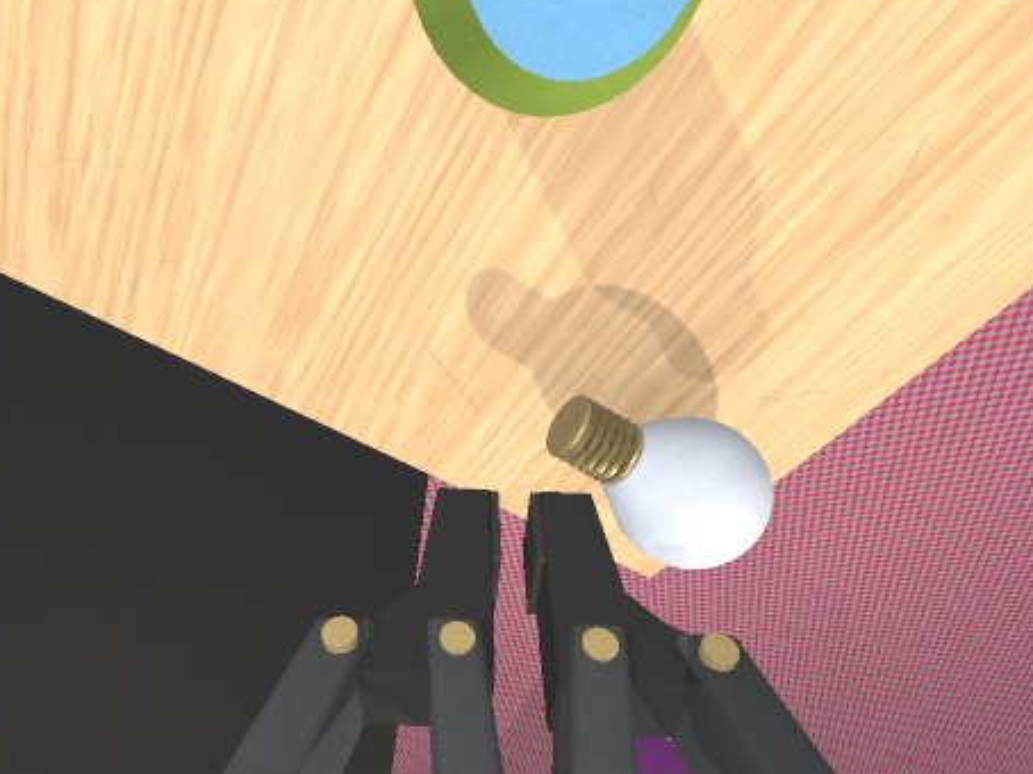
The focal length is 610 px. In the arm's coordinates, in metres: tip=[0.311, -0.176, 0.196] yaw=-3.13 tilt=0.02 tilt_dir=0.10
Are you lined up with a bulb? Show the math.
Bulb: pixel (670, 481)
Where the gripper would land: (502, 240)
Offset right in the image ≈ 0.064 m
Offset up in the image ≈ -0.067 m
Image right, in the arm's axes = (cos(yaw), sin(yaw)) = (cos(-3.13), sin(-3.13)) = (-1.000, -0.012)
Image up, in the arm's axes = (-sin(yaw), cos(yaw)) = (0.012, -1.000)
Move = offset right * image right + offset up * image up = 0.064 * (-1.000, -0.012) + (-0.067) * (0.012, -1.000) = (-0.065, 0.066) m
Target = tip + move = (0.311, -0.176) + (-0.065, 0.066) = (0.246, -0.110) m
Distance to move = sqrt((-0.065)^2 + 0.066^2) = 0.093 m
Lined up (within 0.02 m)? 0.093 >= 0.02, so no
